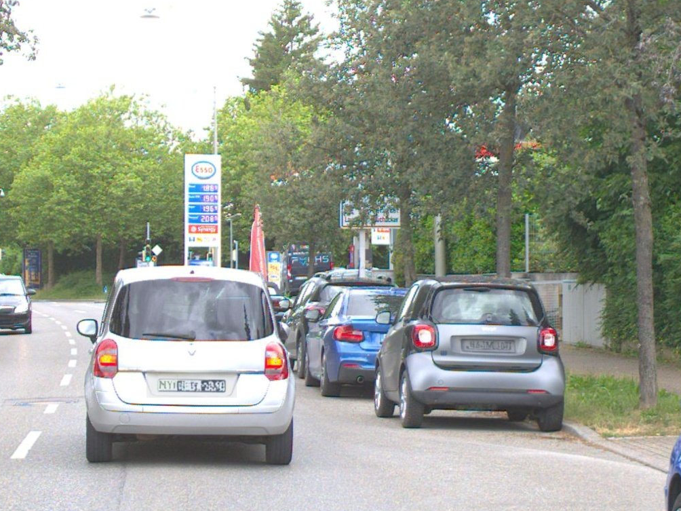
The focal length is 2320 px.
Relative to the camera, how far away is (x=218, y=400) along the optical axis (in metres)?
17.4

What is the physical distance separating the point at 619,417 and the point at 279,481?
7.66 m

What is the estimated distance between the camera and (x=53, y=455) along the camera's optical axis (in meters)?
19.2

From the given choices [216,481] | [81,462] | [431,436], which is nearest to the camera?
[216,481]

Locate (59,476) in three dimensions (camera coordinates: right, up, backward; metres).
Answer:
(-2.08, -1.62, -17.10)

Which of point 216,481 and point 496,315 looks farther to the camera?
point 496,315

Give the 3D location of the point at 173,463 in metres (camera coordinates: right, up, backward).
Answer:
(-1.30, -1.60, -18.06)

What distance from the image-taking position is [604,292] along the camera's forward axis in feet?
145

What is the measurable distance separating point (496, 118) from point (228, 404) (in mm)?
19291

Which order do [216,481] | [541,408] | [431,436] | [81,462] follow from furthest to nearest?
[541,408] → [431,436] → [81,462] → [216,481]

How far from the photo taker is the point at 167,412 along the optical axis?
57.1 feet

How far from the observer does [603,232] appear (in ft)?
136

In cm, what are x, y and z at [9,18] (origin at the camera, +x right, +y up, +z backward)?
(-587, 416, -4107)

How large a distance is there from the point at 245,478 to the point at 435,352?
6672 millimetres

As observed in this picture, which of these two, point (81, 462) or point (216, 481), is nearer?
point (216, 481)

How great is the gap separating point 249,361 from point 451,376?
606 cm

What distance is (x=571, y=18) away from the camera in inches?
973

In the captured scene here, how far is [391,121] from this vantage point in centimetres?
4155

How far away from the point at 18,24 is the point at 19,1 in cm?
41

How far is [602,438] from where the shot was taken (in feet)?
73.5

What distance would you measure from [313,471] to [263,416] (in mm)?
617

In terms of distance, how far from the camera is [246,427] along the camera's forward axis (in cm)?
1743
